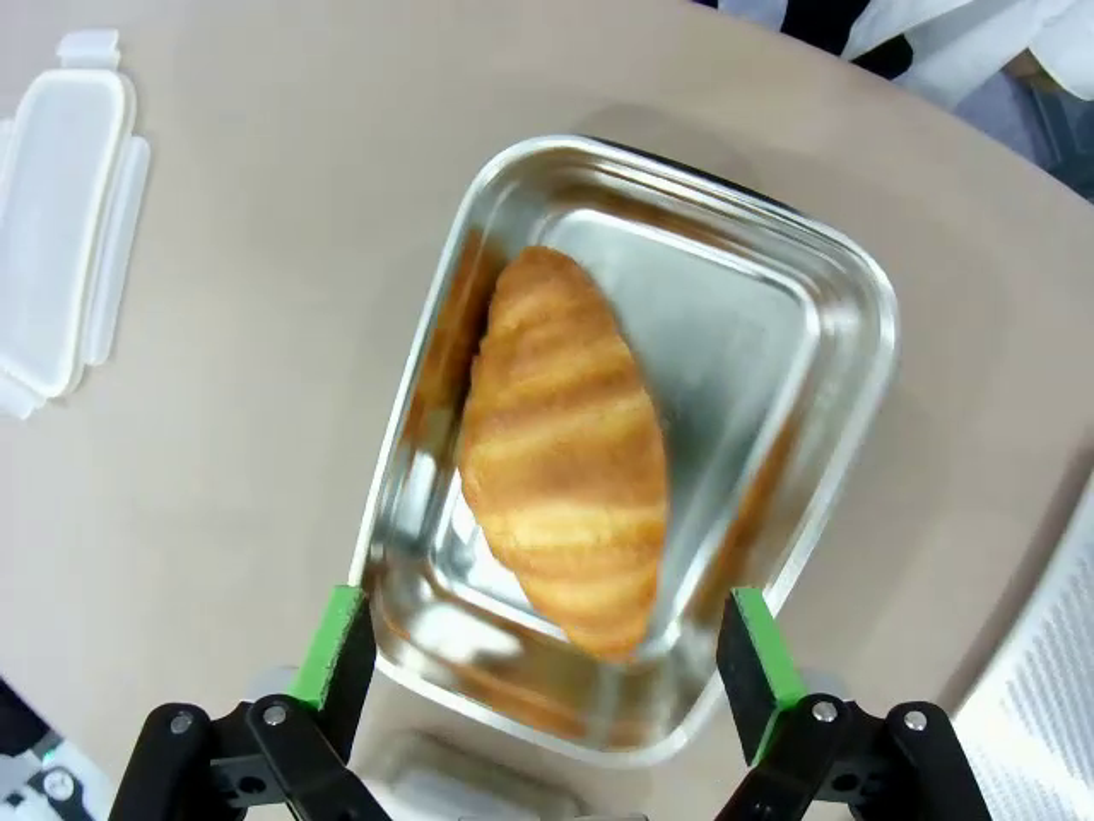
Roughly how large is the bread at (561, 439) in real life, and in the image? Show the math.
True size ≈ 12.6 cm
Edges: (561, 253), (561, 630)
Size in the image = 630 - 253 = 377 px
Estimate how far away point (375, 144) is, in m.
0.219
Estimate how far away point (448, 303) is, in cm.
17.6
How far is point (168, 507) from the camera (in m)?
0.278
